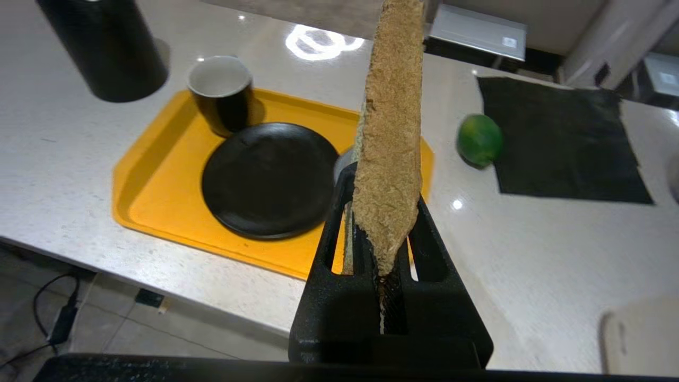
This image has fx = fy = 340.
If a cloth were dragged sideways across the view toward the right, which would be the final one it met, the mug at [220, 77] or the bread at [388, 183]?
the bread
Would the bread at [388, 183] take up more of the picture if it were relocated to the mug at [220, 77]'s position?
no
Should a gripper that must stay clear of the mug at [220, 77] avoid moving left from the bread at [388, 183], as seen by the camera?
yes
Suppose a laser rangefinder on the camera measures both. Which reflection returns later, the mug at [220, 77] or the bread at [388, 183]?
the mug
